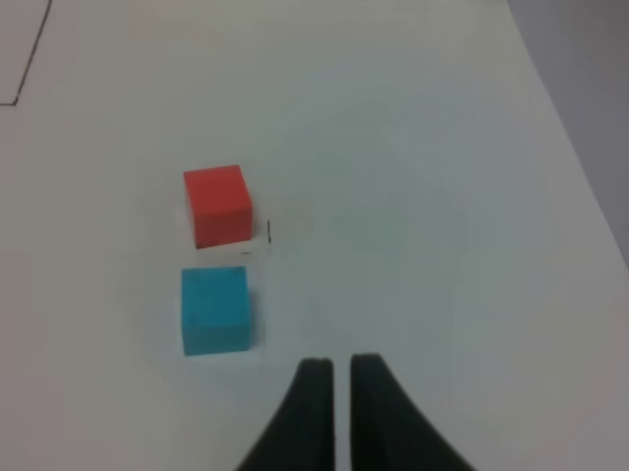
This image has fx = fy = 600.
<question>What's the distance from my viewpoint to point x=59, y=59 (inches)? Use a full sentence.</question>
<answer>The camera sees point x=59, y=59 at a depth of 20.9 in.</answer>
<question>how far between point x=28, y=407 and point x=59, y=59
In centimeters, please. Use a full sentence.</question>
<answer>distance from point x=28, y=407 to point x=59, y=59 is roughly 32.1 cm</answer>
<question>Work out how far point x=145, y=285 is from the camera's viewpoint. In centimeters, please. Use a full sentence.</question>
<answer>The camera sees point x=145, y=285 at a depth of 40.3 cm.</answer>
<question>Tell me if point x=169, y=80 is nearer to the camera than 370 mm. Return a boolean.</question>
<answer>False</answer>
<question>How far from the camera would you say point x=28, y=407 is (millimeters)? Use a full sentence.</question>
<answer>The distance between the lens and point x=28, y=407 is 343 mm.</answer>
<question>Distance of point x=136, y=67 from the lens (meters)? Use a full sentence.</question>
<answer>Point x=136, y=67 appears at a camera distance of 0.538 m.</answer>
